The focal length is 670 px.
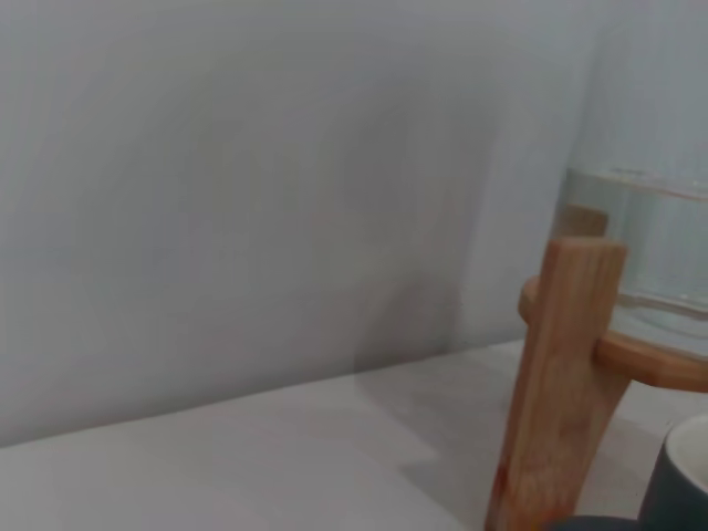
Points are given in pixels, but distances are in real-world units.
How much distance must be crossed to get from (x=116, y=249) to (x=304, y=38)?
0.473ft

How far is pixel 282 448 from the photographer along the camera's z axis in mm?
354

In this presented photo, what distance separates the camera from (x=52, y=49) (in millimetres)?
281

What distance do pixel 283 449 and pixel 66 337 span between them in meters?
0.122

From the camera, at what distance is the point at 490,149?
1.568ft

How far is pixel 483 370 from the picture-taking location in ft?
1.631

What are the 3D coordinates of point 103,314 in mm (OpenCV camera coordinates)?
(-122, 23, 340)

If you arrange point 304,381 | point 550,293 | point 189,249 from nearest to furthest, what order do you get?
point 550,293 < point 189,249 < point 304,381

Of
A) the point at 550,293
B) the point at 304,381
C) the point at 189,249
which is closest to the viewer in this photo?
the point at 550,293

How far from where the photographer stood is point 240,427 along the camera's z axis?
368mm

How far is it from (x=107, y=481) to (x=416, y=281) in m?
0.247

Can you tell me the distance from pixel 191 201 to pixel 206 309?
65mm

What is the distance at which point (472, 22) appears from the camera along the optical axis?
1.374 feet

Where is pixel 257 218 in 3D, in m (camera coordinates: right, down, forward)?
(-0.050, -0.028, 0.376)

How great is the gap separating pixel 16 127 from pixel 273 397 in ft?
0.674

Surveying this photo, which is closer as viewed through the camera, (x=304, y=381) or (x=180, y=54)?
(x=180, y=54)

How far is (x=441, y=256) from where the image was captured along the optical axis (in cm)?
48.4

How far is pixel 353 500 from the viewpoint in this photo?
0.321 meters

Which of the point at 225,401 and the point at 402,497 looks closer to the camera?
the point at 402,497

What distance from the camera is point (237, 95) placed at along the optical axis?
1.119 ft

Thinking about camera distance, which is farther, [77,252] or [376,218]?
[376,218]

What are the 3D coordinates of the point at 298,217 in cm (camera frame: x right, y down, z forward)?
(-2.8, -3.0, 39.3)
